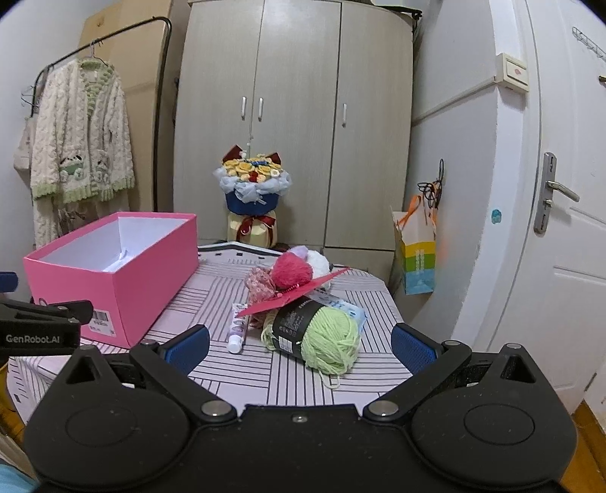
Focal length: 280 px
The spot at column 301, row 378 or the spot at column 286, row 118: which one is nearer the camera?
the spot at column 301, row 378
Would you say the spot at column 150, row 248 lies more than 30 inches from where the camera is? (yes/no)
no
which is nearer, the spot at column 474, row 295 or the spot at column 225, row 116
the spot at column 474, row 295
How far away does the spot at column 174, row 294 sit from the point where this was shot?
around 17.3 inches
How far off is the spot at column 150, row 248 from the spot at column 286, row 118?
around 37.2 inches
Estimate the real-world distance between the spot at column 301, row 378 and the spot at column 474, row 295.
around 22.9 inches
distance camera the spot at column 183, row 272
around 18.8 inches
